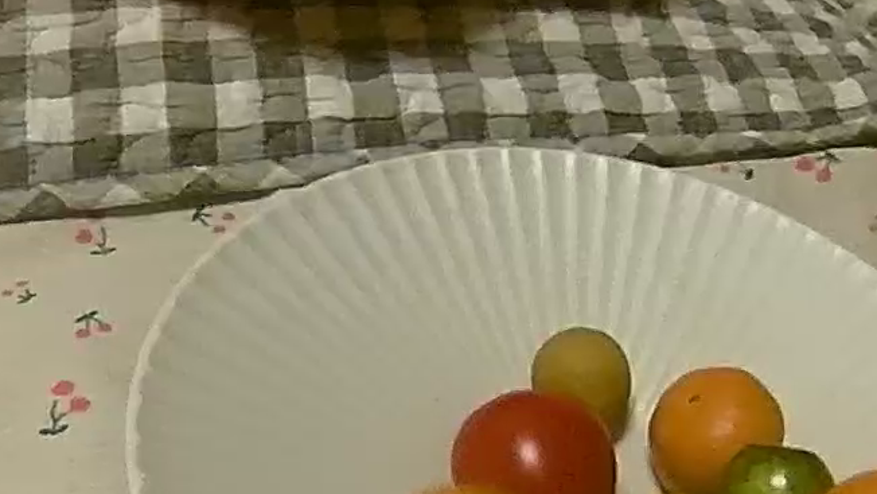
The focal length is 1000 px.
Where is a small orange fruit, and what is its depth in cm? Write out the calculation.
Location: (718, 409)
Opposite edges: (657, 477), (759, 381)
Apparent size = sqrt((759 - 657)^2 + (477 - 381)^2) = 140 px
Actual size ≈ 3.4 cm
Distance = focal length * actual size / apparent size = 1000 * 3.4 / 140 = 24.3 cm
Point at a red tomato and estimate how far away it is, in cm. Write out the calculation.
Location: (531, 446)
Opposite edges: (462, 426), (615, 477)
Apparent size = sqrt((615 - 462)^2 + (477 - 426)^2) = 161 px
Actual size ≈ 3.6 cm
Distance = focal length * actual size / apparent size = 1000 * 3.6 / 161 = 22.4 cm
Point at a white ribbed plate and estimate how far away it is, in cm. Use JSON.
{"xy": [308, 378], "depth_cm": 23.2}
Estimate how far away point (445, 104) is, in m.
0.33
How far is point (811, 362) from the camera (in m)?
0.27
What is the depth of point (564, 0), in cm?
37.1
